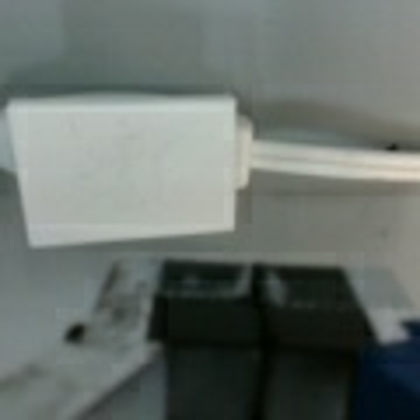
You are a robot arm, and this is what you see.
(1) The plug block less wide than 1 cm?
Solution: No
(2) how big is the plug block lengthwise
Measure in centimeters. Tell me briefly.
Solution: Approximately 5 cm.
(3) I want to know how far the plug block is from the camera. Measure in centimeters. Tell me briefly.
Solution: 11 cm.
